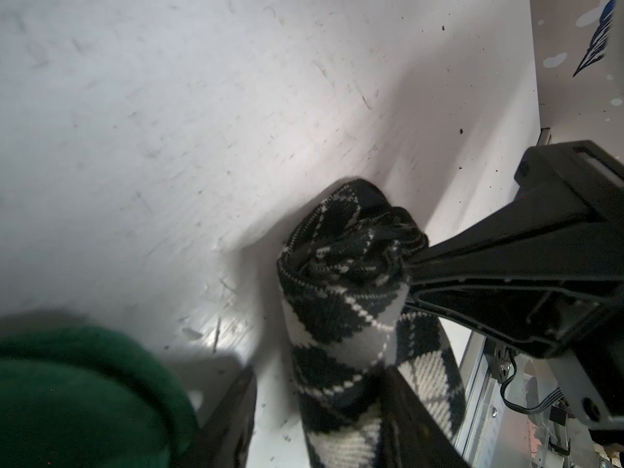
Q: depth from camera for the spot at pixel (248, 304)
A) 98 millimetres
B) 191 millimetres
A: A)
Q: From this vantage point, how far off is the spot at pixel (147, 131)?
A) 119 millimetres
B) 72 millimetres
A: B)
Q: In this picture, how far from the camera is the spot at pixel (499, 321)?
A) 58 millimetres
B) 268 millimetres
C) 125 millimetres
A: C)
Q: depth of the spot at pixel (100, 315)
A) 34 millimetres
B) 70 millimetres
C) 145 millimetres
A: B)
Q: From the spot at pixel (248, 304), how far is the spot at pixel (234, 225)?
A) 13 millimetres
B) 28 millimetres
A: B)
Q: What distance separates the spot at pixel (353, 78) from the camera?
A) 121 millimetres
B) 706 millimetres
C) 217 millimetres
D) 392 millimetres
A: A)
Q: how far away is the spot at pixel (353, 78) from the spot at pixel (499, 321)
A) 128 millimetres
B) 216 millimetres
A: A)
